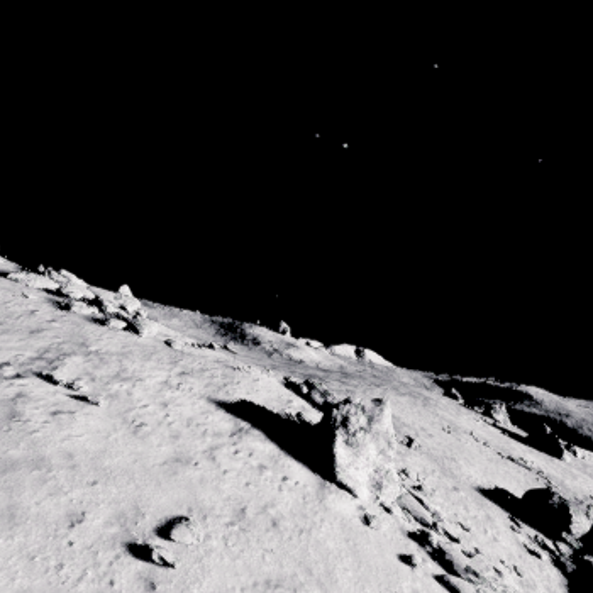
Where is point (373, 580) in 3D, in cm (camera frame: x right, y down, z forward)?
(187, 696, 1248)

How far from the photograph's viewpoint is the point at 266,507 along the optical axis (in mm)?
13434

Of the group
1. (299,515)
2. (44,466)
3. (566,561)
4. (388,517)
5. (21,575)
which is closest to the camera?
(21,575)

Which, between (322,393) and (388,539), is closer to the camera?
(388,539)

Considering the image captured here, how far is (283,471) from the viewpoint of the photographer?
16003 millimetres

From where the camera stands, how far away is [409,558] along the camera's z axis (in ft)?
47.2

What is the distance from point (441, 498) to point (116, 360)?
46.5 feet

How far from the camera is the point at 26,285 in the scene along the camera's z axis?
22237 millimetres

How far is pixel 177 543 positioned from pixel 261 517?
3061 mm

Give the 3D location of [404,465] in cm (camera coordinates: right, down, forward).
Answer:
(479, 772, 2372)

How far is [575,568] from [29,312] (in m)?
23.9

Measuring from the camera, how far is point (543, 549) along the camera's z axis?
896 inches

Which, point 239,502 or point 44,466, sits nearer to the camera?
point 44,466

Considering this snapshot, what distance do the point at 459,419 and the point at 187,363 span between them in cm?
3851

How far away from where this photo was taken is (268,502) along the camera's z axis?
45.0 ft

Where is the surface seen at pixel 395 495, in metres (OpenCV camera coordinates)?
(3.36, 6.92, 17.94)

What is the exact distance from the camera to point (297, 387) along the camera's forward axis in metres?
25.4

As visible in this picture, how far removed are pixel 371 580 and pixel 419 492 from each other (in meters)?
8.19

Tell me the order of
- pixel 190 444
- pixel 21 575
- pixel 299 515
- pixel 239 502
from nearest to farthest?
pixel 21 575
pixel 239 502
pixel 299 515
pixel 190 444

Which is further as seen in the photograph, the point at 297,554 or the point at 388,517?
the point at 388,517

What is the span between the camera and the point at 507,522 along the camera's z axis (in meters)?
23.8

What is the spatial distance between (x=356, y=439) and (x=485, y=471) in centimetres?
1754

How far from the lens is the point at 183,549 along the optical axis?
10.1 meters
